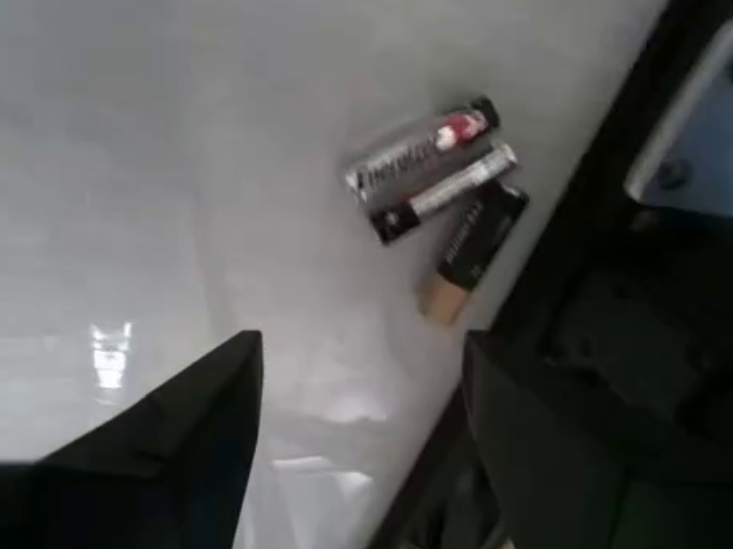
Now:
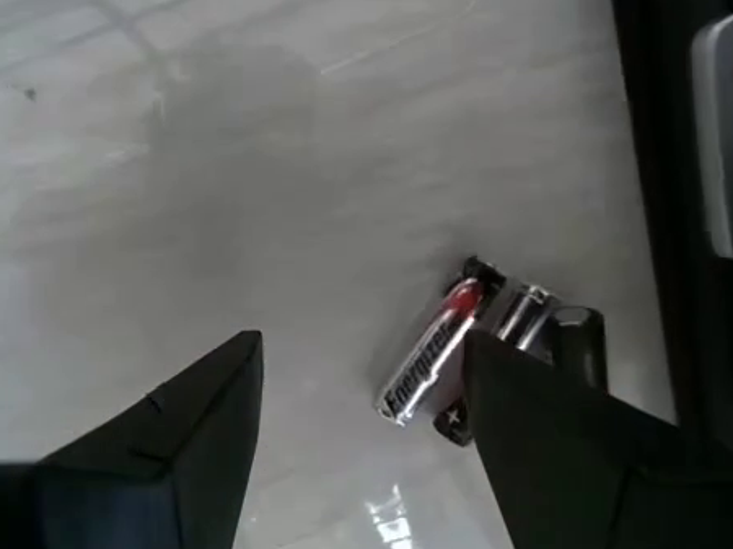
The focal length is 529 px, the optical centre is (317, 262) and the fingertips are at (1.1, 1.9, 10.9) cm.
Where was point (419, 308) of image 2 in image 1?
[412, 116]
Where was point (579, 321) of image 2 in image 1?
[517, 192]
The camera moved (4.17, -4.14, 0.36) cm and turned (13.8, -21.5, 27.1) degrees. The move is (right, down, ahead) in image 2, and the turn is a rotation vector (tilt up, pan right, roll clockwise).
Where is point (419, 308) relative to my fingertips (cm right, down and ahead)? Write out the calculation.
In image 1: (412, 116)
Lens distortion: small
Corrected for the turn = (412, 116) rotated by (-13.8, 21.5, -27.1) degrees = (567, 157)
Parallax in y = 157 - 308 = -151 px
Pixels from centre = 157 - 262 = -105 px
Depth = (focal length · move down - pixels from centre · move ahead) / parallax = (529 · (-4.14) - (-105) · 0.36) / (-151) = (-2190.06 - (-37.8)) / (-151) = -2152.26 / (-151) = 14.3 cm
Right of the camera = (x - centre x) · depth / focal length = (419 - 317) · 14.3 / 529 = 2.8 cm
Down from the camera = (y - centre y) · depth / focal length = (308 - 262) · 14.3 / 529 = 1.2 cm
From the fingertips = (right, down, depth) - fingertips = (2.8, 1.2, 14.3) - (1.1, 1.9, 10.9) = (1.7, -0.7, 3.4) cm
Between the fingers? no
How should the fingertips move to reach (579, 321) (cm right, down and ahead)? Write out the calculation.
In image 1: (517, 192)
Lens distortion: small
Corrected for the turn = (517, 192) rotated by (-13.8, 21.5, -27.1) degrees = (738, 161)
Parallax in y = 161 - 321 = -160 px
Pixels from centre = 161 - 262 = -101 px
Depth = (focal length · move down - pixels from centre · move ahead) / parallax = (529 · (-4.14) - (-101) · 0.36) / (-160) = (-2190.06 - (-36.36)) / (-160) = -2153.7 / (-160) = 13.5 cm
Right of the camera = (x - centre x) · depth / focal length = (579 - 317) · 13.5 / 529 = 6.7 cm
Down from the camera = (y - centre y) · depth / focal length = (321 - 262) · 13.5 / 529 = 1.5 cm
From the fingertips = (right, down, depth) - fingertips = (6.7, 1.5, 13.5) - (1.1, 1.9, 10.9) = (5.6, -0.4, 2.6) cm
Between the fingers? no
